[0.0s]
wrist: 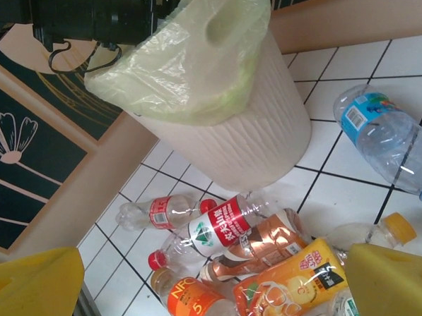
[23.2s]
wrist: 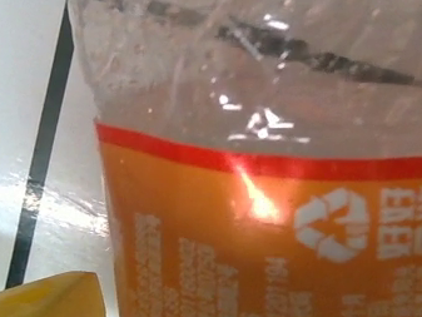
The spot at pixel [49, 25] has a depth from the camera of 4.2 inches.
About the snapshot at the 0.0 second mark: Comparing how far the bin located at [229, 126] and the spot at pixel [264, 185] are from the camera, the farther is the spot at pixel [264, 185].
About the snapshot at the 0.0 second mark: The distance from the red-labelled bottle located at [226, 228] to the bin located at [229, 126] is 5.8 inches.
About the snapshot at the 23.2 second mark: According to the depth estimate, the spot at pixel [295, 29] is 3.6 inches from the camera.
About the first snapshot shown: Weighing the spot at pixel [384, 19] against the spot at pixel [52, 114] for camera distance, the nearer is the spot at pixel [384, 19].
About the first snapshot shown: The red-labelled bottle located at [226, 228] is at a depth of 15.8 inches.
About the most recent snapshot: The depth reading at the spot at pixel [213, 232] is 2.3 inches.
